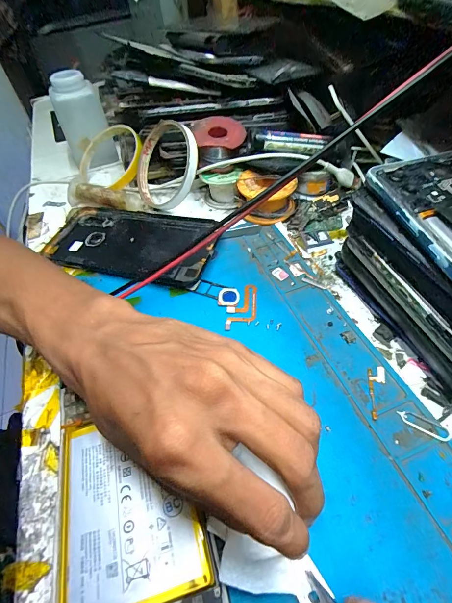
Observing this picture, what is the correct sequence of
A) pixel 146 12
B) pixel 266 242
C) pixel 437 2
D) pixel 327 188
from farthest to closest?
pixel 146 12 > pixel 327 188 > pixel 266 242 > pixel 437 2

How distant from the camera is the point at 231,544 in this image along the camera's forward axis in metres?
0.14

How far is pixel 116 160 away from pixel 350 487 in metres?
0.44

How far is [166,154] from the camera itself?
1.107 ft

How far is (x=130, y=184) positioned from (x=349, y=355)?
0.989ft

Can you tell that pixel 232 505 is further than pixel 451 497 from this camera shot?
No

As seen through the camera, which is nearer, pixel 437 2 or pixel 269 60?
pixel 437 2

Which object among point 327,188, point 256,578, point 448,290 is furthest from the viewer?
point 327,188

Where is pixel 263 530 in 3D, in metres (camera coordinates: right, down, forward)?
(0.012, 0.075, 0.106)

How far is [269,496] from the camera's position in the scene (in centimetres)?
10.9

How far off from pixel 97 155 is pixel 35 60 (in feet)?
4.01

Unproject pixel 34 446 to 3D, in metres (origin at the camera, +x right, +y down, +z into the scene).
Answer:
(-0.112, 0.085, 0.188)

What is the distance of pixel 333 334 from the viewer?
218mm

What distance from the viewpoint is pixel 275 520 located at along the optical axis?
108 mm

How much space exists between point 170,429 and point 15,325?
0.495 feet

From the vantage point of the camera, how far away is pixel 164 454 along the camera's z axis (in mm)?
101

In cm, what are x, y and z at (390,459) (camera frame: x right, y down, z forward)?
(8.5, 8.2, 16.6)

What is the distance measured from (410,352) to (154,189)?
0.983ft

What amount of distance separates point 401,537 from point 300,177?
27.5 cm

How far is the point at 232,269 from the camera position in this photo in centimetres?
26.8

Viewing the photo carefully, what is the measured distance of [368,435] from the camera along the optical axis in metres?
0.17

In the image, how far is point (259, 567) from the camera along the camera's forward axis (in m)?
0.14

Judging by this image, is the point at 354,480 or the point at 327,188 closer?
the point at 354,480
